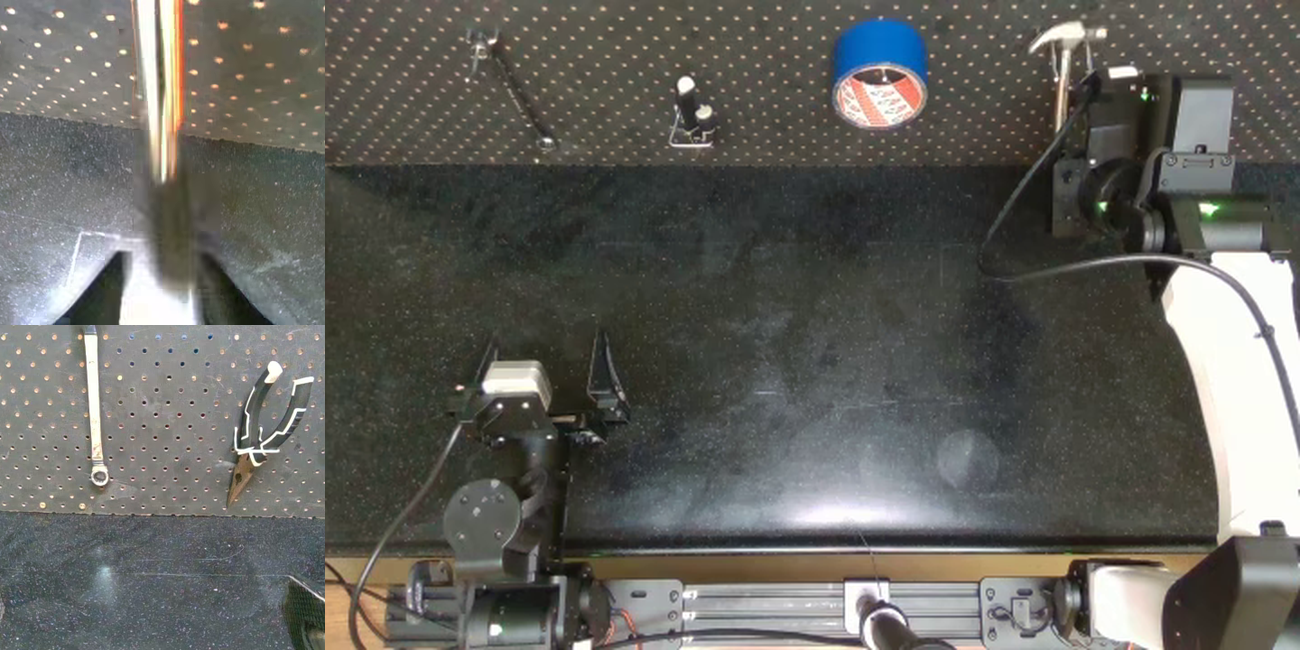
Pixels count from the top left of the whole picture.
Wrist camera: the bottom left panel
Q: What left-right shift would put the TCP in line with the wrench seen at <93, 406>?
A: 2.4 inches to the left
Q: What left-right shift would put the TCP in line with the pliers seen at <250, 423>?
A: 4.4 inches to the right
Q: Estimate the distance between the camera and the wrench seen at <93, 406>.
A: 12.4 inches
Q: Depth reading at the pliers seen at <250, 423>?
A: 12.6 inches
